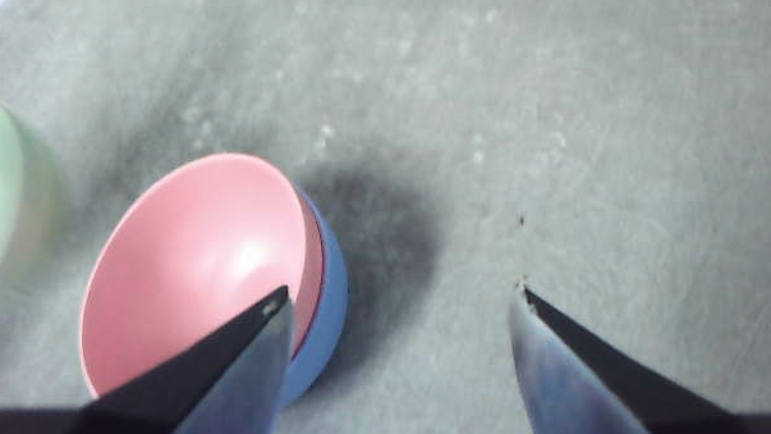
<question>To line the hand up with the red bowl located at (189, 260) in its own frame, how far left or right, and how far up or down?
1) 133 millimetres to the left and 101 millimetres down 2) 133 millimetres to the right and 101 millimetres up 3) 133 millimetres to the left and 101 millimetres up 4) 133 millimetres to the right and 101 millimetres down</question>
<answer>1) 133 millimetres to the left and 101 millimetres down</answer>
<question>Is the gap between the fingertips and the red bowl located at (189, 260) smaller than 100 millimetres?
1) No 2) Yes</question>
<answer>1) No</answer>
